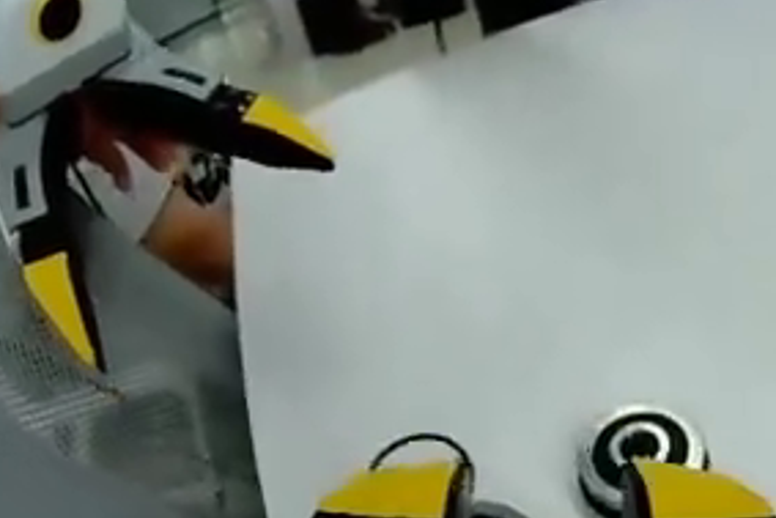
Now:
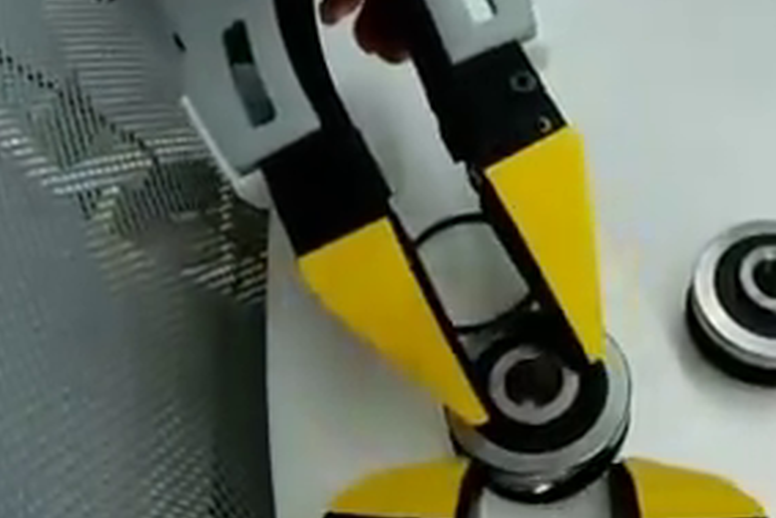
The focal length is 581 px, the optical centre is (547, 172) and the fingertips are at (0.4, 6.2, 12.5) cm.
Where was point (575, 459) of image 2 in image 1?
out of view
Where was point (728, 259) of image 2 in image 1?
[601, 438]
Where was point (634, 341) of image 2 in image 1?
[542, 514]
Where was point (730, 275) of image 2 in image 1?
[603, 451]
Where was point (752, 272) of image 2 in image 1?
[619, 445]
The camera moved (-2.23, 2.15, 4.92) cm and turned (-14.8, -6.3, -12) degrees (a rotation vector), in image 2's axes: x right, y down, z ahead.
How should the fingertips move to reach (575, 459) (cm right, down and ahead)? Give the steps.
Same point in image 1: out of view, so can't triangulate
Estimated depth ≈ 10.9 cm
Right of the camera ≈ 0.6 cm
Down from the camera ≈ 5.9 cm
From the fingertips = (right, down, depth) - fingertips = (0.6, 5.9, 10.9) - (0.4, 6.2, 12.5) = (0.2, -0.3, -1.6) cm
Between the fingers? yes
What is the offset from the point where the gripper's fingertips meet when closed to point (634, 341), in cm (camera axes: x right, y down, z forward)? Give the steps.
Same point in image 1: (542, 514)
Lens distortion: too large to triangulate
Estimated depth ≈ 14.6 cm
Right of the camera ≈ 2.3 cm
Down from the camera ≈ 4.4 cm
From the fingertips = (right, down, depth) - fingertips = (2.3, 4.4, 14.6) - (0.4, 6.2, 12.5) = (1.9, -1.8, 2.1) cm
Between the fingers? no
